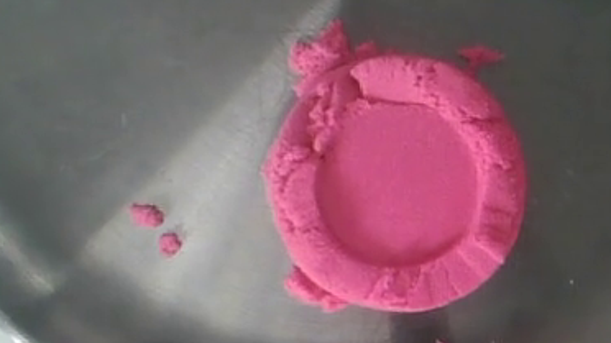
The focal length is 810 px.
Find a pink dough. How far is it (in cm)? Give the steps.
Position in the image: (393, 181)
Edges: (271, 150), (522, 214)
Span in pixels = sqrt((522 - 271)**2 + (214 - 150)**2) = 259 px
Real span ~ 6.2 cm
Depth = focal length * real span / span in pixels = 810 * 6.2 / 259 = 19.4 cm
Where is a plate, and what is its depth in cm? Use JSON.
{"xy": [18, 56], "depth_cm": 21.6}
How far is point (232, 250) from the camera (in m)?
0.22
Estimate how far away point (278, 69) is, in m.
0.21
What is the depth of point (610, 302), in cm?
21.6
